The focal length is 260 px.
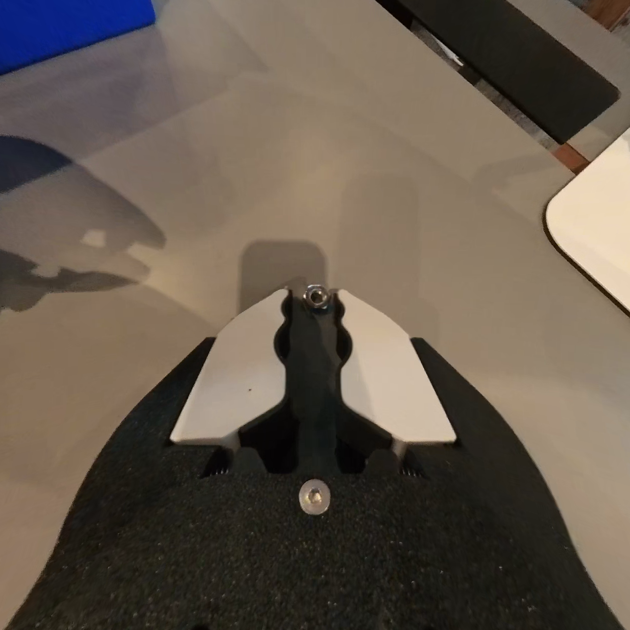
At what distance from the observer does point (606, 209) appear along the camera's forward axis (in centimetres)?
18.3

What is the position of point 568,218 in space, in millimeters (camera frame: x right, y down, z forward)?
(170, -65, 177)

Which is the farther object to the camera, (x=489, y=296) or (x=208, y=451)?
(x=489, y=296)

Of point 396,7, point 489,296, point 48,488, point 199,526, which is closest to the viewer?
point 199,526

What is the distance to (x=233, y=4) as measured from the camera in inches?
8.18

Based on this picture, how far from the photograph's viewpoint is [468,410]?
6.8 centimetres

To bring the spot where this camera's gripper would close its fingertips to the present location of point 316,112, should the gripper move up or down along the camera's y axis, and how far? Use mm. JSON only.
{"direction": "up", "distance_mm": 132}

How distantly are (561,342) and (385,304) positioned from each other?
0.352ft

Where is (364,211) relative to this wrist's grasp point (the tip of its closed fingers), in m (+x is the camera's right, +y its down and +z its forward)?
(0.032, -0.055, 0.025)

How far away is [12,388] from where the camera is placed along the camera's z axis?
121mm

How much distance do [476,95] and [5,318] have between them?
33.6 cm

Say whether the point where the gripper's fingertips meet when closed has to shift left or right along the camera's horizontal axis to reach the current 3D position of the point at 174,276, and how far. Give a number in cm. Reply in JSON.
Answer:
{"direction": "left", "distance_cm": 7.6}

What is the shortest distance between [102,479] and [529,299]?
210mm

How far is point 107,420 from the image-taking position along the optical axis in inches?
4.77

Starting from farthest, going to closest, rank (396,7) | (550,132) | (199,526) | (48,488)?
(396,7) → (550,132) → (48,488) → (199,526)

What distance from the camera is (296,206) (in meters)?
0.163

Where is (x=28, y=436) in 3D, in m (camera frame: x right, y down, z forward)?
(-0.126, 0.053, 0.116)

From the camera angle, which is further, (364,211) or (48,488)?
(364,211)

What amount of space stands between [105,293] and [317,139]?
0.160m

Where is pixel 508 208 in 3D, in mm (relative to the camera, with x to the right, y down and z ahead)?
(131, -72, 179)

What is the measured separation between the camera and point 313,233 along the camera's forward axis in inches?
6.27

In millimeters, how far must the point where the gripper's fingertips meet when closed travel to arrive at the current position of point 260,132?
122

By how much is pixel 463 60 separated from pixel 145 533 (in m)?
0.338

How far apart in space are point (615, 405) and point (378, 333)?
16.1cm

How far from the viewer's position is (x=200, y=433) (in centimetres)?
6.3

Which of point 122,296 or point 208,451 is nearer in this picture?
point 208,451

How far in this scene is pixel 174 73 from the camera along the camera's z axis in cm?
18.3
